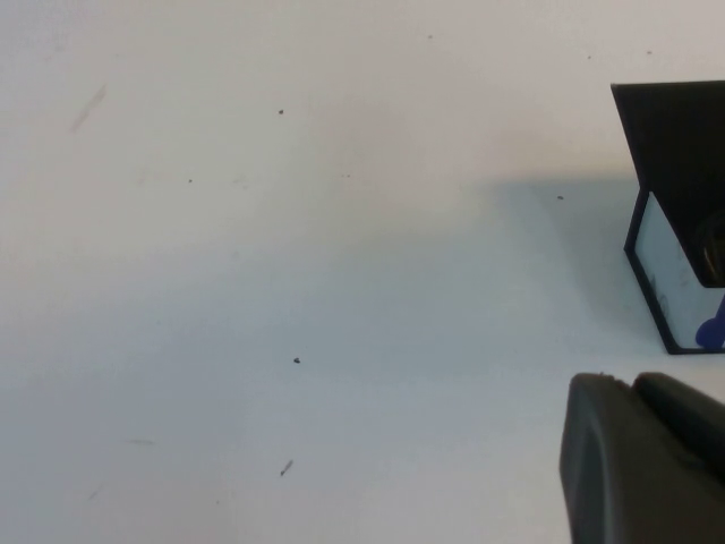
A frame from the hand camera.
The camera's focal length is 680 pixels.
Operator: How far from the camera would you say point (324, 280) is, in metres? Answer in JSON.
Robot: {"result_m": 0.366}
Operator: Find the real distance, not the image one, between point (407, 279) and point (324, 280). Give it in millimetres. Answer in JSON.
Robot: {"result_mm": 44}
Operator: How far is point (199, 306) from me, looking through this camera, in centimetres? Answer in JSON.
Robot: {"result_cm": 36.1}
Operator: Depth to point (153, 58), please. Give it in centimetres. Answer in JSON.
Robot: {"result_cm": 59.0}
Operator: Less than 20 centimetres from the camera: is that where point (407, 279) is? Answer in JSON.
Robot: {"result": false}
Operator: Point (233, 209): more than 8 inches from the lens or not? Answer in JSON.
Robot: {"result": true}
